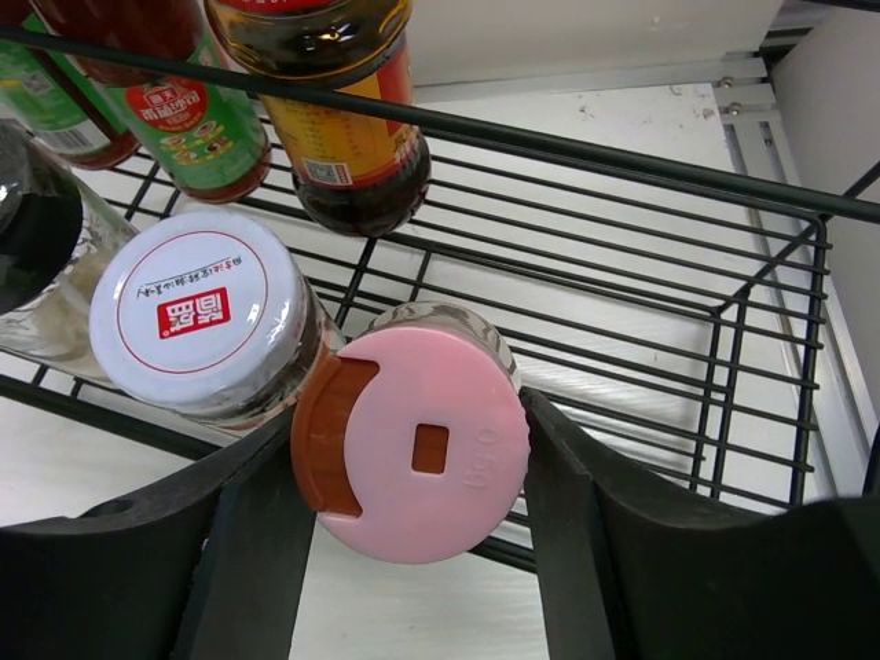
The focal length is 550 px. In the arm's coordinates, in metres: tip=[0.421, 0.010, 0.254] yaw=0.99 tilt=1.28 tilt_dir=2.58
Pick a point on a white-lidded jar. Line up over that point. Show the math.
White-lidded jar: pixel (209, 326)
Spot straight below the gripper: (423, 404)
Offset right in the image ≈ -0.060 m
Offset up in the image ≈ 0.022 m
Image right, in the arm's axes = (cos(yaw), sin(yaw)) = (cos(0.99), sin(0.99)) = (0.549, 0.836)
Image up, in the arm's axes = (-sin(yaw), cos(yaw)) = (-0.836, 0.549)
Move = offset right × image right + offset up × image up = -0.060 × (0.549, 0.836) + 0.022 × (-0.836, 0.549) = (-0.051, -0.038) m
New position = tip + move = (0.421, 0.010) + (-0.051, -0.038) = (0.370, -0.028) m
Distance to move = √((-0.051)² + (-0.038)²) = 0.064 m
Lined up to begin with (within 0.02 m)? 0.064 ≥ 0.02, so no
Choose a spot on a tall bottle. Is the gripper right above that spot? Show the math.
Tall bottle: pixel (362, 168)
Spot straight below the gripper: (423, 404)
Offset right in the image ≈ -0.028 m
Offset up in the image ≈ 0.107 m
Image right, in the arm's axes = (cos(yaw), sin(yaw)) = (cos(0.99), sin(0.99)) = (0.549, 0.836)
Image up, in the arm's axes = (-sin(yaw), cos(yaw)) = (-0.836, 0.549)
Move = offset right × image right + offset up × image up = -0.028 × (0.549, 0.836) + 0.107 × (-0.836, 0.549) = (-0.105, 0.035) m
New position = tip + move = (0.421, 0.010) + (-0.105, 0.035) = (0.316, 0.045) m
Distance to move = √((-0.105)² + 0.035²) = 0.111 m
Lined up (within 0.02 m)? 0.111 ≥ 0.02, so no
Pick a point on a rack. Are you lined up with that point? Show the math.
Rack: pixel (667, 288)
Spot straight below the gripper: (423, 404)
Offset right in the image ≈ 0.160 m
Offset up in the image ≈ 0.149 m
Image right, in the arm's axes = (cos(yaw), sin(yaw)) = (cos(0.99), sin(0.99)) = (0.549, 0.836)
Image up, in the arm's axes = (-sin(yaw), cos(yaw)) = (-0.836, 0.549)
Move = offset right × image right + offset up × image up = 0.160 × (0.549, 0.836) + 0.149 × (-0.836, 0.549) = (-0.037, 0.216) m
New position = tip + move = (0.421, 0.010) + (-0.037, 0.216) = (0.384, 0.226) m
Distance to move = √((-0.037)² + 0.216²) = 0.219 m
Lined up (within 0.02 m)? 0.219 ≥ 0.02, so no
